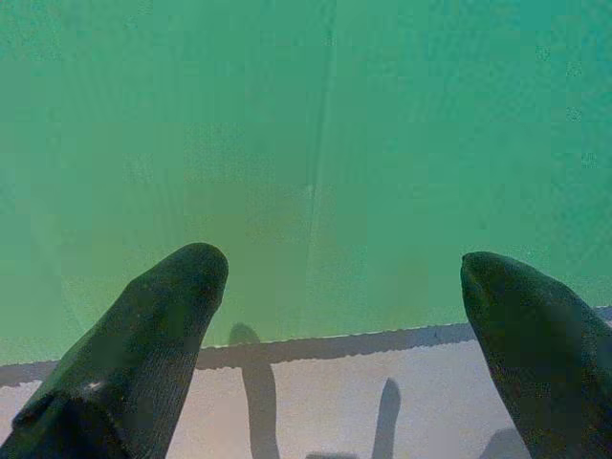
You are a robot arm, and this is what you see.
Depth estimate for the spot at (501,103), please. Answer in centimetres.
=> The distance from the camera to the spot at (501,103) is 13.9 centimeters.
what is distance of the spot at (422,246) to the camera
Answer in centimetres.
=> The spot at (422,246) has a depth from the camera of 16.6 centimeters.
Work out how far the spot at (333,45) is from the camera's viewpoint. Answer in centimetres.
=> The z-distance from the camera to the spot at (333,45) is 12.1 centimeters.
What's the spatial distance between the spot at (501,103) and the spot at (422,246) (centimetres)?
=> The Euclidean distance from the spot at (501,103) to the spot at (422,246) measures 6.2 centimeters.
How far does the camera sit from the spot at (455,130) (centimetres)?
=> The spot at (455,130) is at a depth of 14.3 centimeters.
What's the distance from my viewpoint to the spot at (403,24) (centimetres)?
=> From the lens, the spot at (403,24) is about 12.1 centimeters away.
Give the depth of the spot at (329,321) relative to the camera. Answer in centimetres.
=> The spot at (329,321) is at a depth of 18.9 centimeters.
How far away from the viewer does the spot at (489,190) sit (centimetres)?
=> The depth of the spot at (489,190) is 15.6 centimeters.
